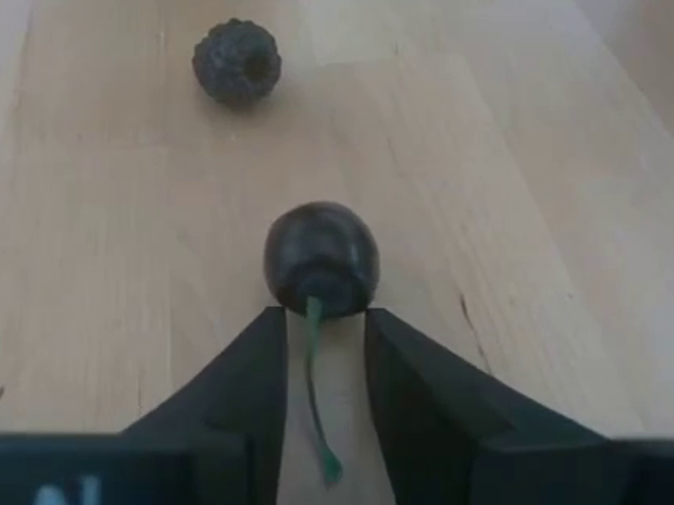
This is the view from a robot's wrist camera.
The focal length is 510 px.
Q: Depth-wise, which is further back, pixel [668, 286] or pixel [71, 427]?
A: pixel [668, 286]
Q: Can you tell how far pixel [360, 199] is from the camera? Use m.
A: 0.127
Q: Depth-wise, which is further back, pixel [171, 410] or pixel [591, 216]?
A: pixel [591, 216]
